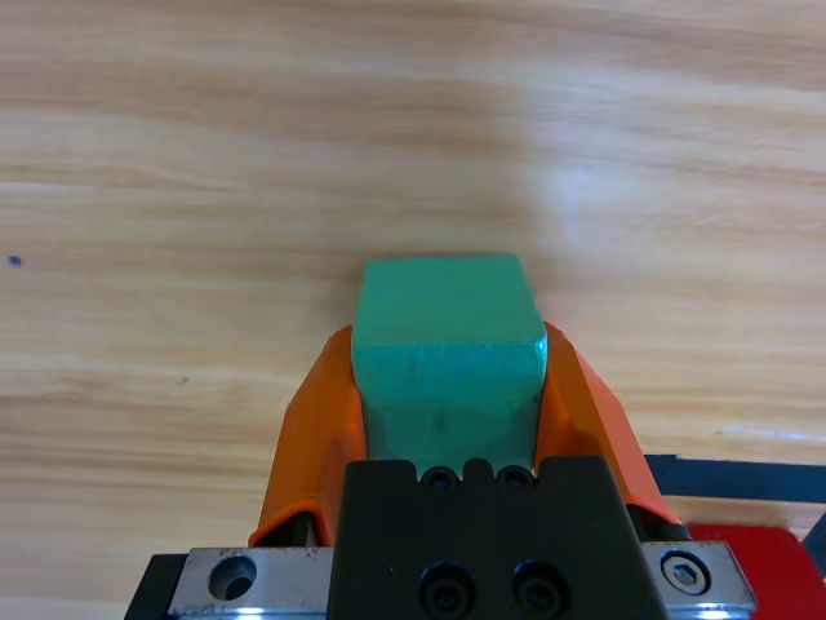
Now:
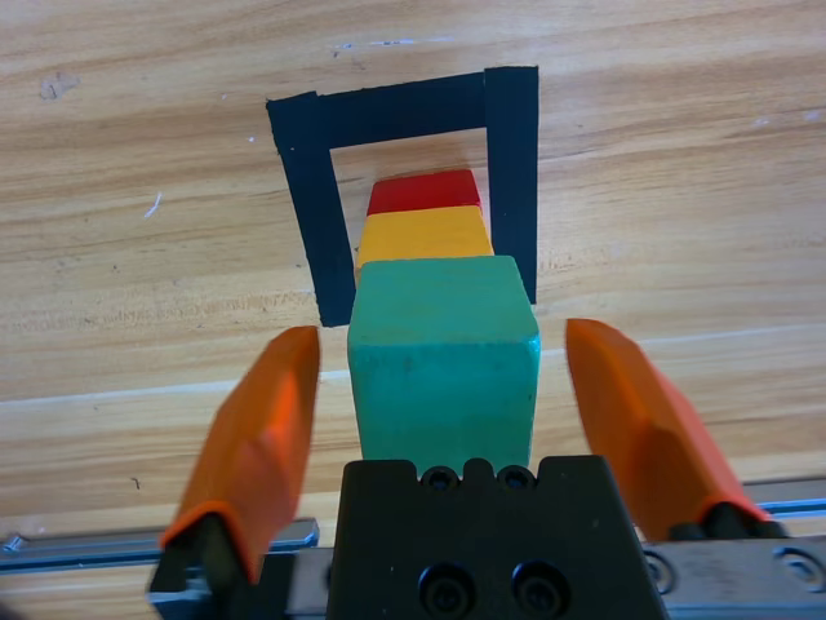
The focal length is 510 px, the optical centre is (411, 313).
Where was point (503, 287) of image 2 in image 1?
moved
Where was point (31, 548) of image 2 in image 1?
out of view
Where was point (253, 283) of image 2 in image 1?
hidden
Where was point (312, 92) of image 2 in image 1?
[673, 455]
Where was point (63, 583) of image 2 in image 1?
out of view
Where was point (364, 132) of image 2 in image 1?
[704, 489]
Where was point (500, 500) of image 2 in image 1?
on the gripper
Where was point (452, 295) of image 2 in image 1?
moved
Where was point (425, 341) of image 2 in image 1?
moved
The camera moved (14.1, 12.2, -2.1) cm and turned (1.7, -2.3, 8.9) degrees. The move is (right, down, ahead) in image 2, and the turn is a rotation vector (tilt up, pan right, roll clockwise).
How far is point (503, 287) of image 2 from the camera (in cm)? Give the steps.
Match in image 1: it moved, so can't triangulate
Depth by eye ≈ 11.9 cm
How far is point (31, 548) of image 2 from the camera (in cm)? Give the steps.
Match in image 1: out of view, so can't triangulate
Depth by eye ≈ 32.8 cm
